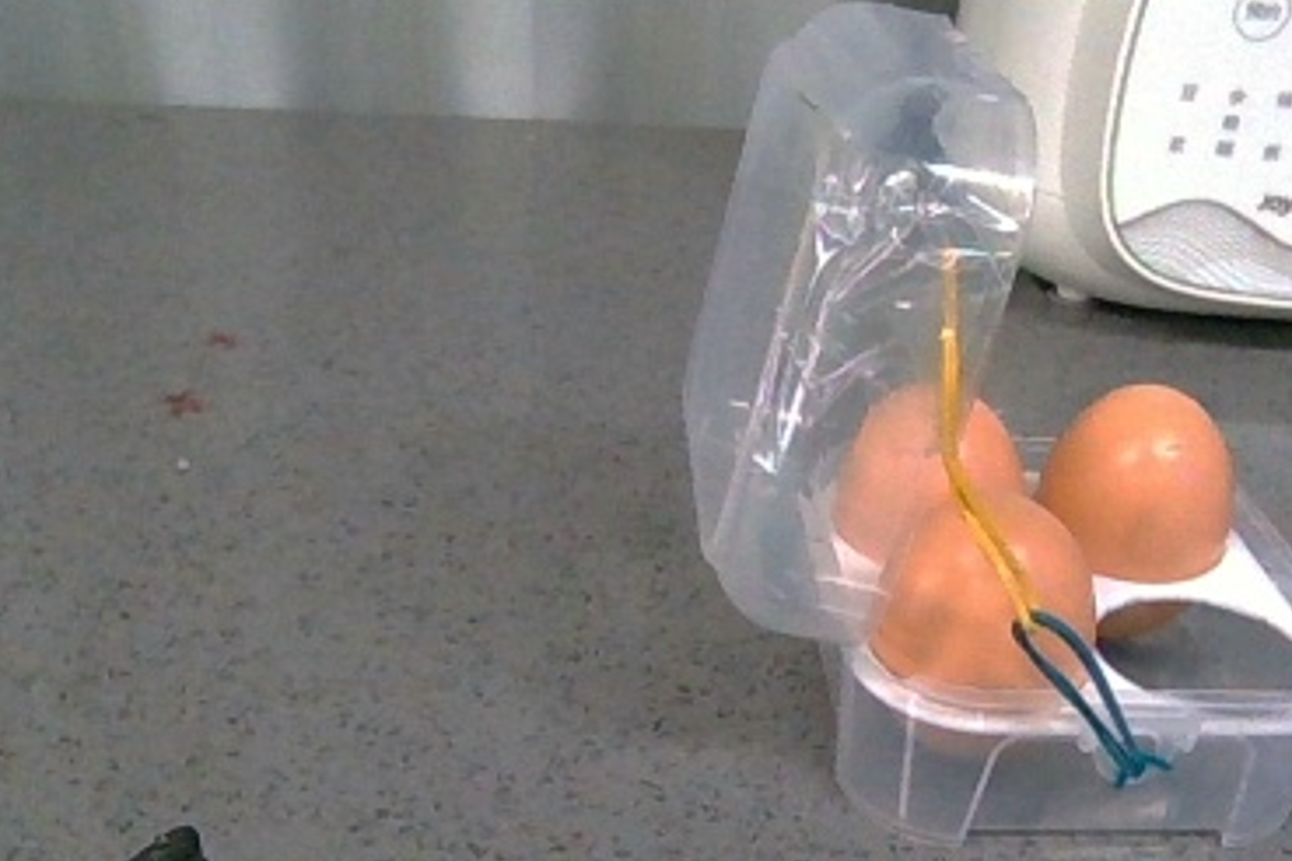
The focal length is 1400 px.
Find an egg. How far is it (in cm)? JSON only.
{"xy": [1139, 477], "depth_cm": 28.4}
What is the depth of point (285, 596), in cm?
32.8
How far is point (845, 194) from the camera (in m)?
0.196
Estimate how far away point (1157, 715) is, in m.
0.246
